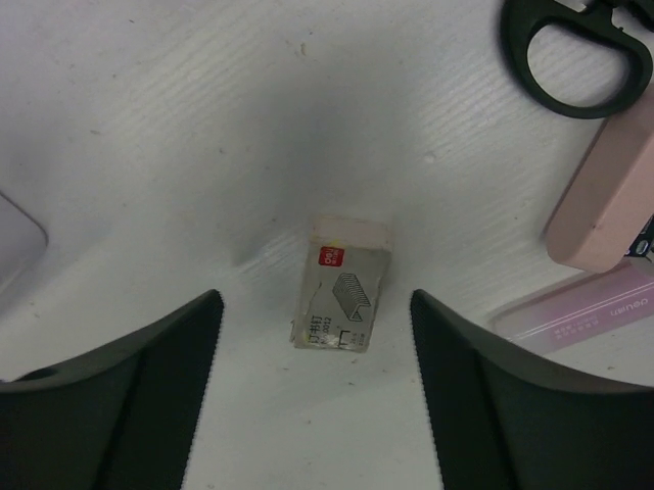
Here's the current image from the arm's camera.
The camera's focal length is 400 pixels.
How far is it from the staple drawing @ (342,284) over to the spot at pixel (153,190)? [inches] Answer in JSON.
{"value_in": 3.1}
Let me know the depth of the spot at pixel (60,261). [inches] Answer in JSON.
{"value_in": 6.5}
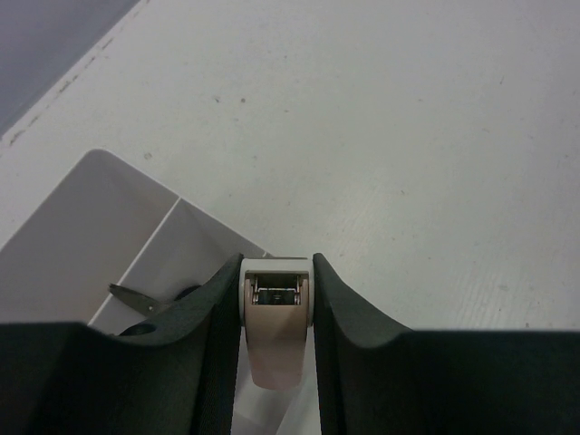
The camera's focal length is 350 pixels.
How far is it from the white containers @ (91,227) over to the spot at pixel (532,204)? [inches] Answer in JSON.
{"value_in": 12.7}
Let me know the depth of the spot at pixel (480,119). [inches] Answer in JSON.
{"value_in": 12.7}
